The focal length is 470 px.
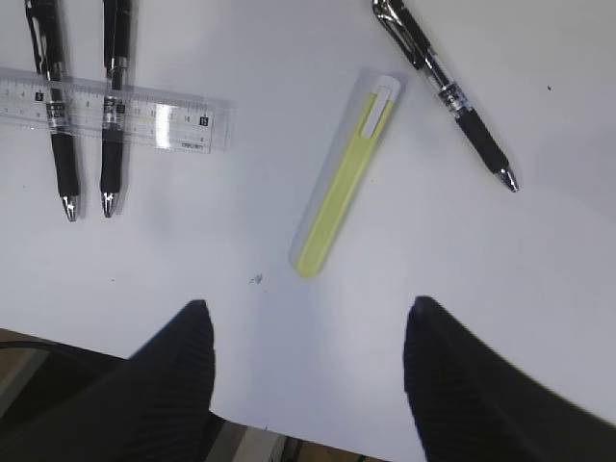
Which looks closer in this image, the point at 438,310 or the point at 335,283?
the point at 438,310

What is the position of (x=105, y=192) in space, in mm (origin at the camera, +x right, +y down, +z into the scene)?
(-125, -13, 290)

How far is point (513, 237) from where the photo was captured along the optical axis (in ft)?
0.929

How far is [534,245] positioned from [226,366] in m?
0.206

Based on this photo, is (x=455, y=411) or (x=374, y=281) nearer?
(x=455, y=411)

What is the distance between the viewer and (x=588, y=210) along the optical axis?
0.911ft

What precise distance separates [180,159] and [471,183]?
0.177 meters

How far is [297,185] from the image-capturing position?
28.9cm

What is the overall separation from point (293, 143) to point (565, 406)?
231 mm

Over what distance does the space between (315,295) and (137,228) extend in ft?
0.395

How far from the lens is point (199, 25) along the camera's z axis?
0.282m

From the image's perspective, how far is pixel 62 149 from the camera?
0.289 meters

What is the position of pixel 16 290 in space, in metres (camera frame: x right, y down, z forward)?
(-0.192, 0.051, 0.313)

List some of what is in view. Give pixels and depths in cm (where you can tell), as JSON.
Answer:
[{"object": "clear ruler", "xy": [159, 121]}, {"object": "yellow-green knife", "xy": [347, 183], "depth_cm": 28.0}, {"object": "table", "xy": [306, 322], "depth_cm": 30.0}]

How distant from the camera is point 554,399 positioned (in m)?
0.075

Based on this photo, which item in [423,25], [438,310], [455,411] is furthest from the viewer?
[423,25]

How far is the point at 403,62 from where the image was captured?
0.903 feet

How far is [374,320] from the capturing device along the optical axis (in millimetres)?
296
